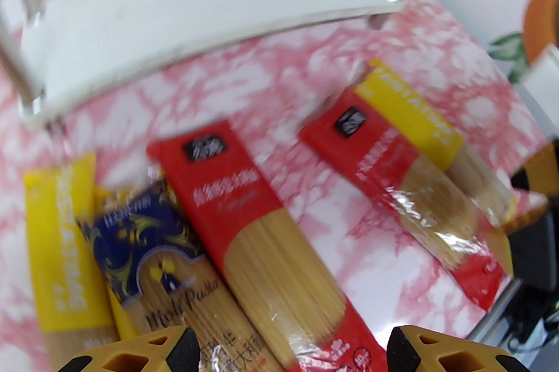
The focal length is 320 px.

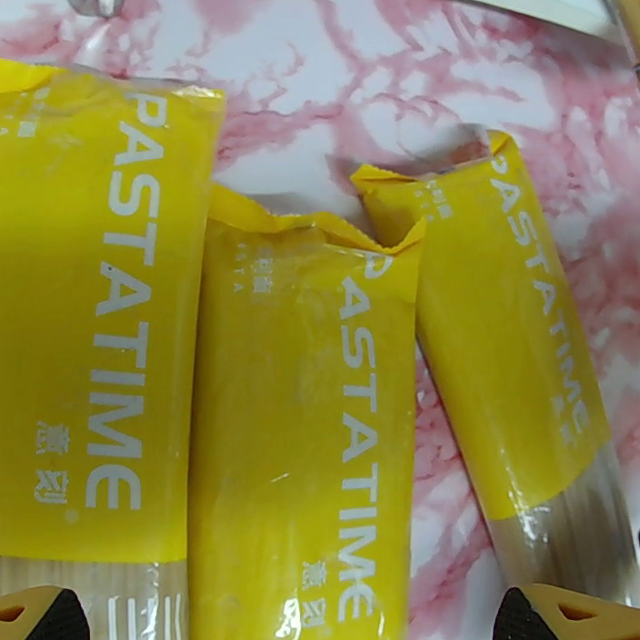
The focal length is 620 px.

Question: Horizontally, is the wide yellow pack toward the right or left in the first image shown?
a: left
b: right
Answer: a

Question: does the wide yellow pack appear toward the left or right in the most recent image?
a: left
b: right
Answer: b

